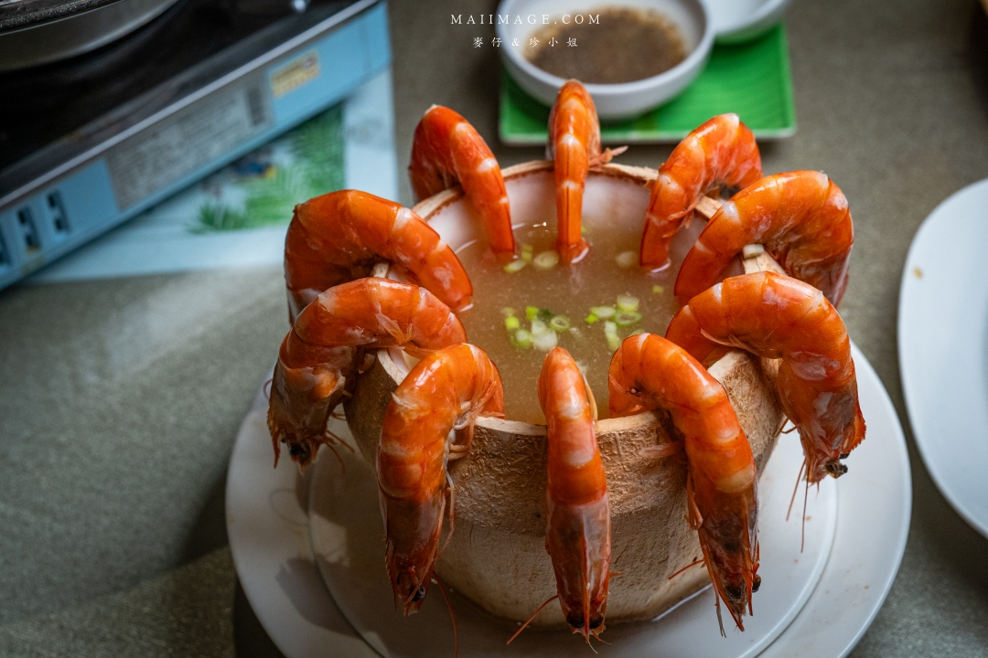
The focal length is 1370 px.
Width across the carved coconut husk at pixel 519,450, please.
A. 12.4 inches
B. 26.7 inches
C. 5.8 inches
C
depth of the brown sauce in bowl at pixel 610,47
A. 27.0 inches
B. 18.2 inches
A
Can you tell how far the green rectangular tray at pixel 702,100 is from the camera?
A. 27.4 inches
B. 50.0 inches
A
